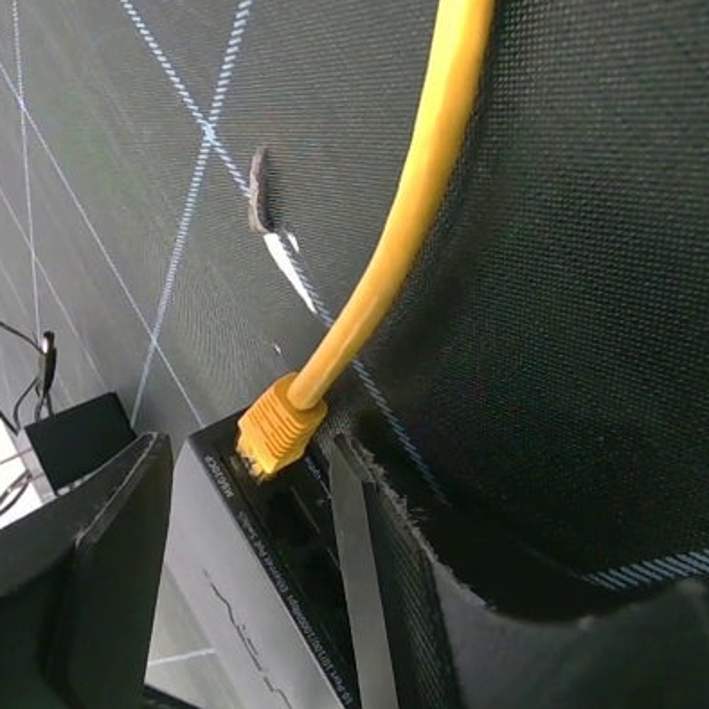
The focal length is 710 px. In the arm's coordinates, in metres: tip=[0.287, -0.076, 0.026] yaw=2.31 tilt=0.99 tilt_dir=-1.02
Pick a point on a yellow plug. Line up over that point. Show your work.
Yellow plug: at (278, 423)
Spot straight below the gripper: (253, 448)
Error right in the picture ≈ 0.004 m
Error up in the picture ≈ 0.010 m
Picture right, in the arm's axes = (cos(yaw), sin(yaw)) = (cos(2.31), sin(2.31)) = (-0.674, 0.739)
Picture up, in the arm's axes = (-sin(yaw), cos(yaw)) = (-0.739, -0.674)
Move = error right × picture right + error up × picture up = 0.004 × (-0.674, 0.739) + 0.010 × (-0.739, -0.674) = (-0.010, -0.004) m
Goal = tip + move = (0.287, -0.076) + (-0.010, -0.004) = (0.277, -0.080) m
Length of the move = √((-0.010)² + (-0.004)²) = 0.011 m
Already lined up (within 0.02 m)? 0.011 < 0.02, so yes
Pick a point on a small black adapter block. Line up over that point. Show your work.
Small black adapter block: at (74, 438)
Spot straight below the gripper: (253, 448)
Error right in the picture ≈ -0.140 m
Error up in the picture ≈ -0.118 m
Picture right, in the arm's axes = (cos(yaw), sin(yaw)) = (cos(2.31), sin(2.31)) = (-0.674, 0.739)
Picture up, in the arm's axes = (-sin(yaw), cos(yaw)) = (-0.739, -0.674)
Move = error right × picture right + error up × picture up = -0.140 × (-0.674, 0.739) + (-0.118) × (-0.739, -0.674) = (0.182, -0.024) m
Goal = tip + move = (0.287, -0.076) + (0.182, -0.024) = (0.469, -0.100) m
Length of the move = √(0.182² + (-0.024)²) = 0.184 m
Already lined up (within 0.02 m)? 0.184 ≥ 0.02, so no
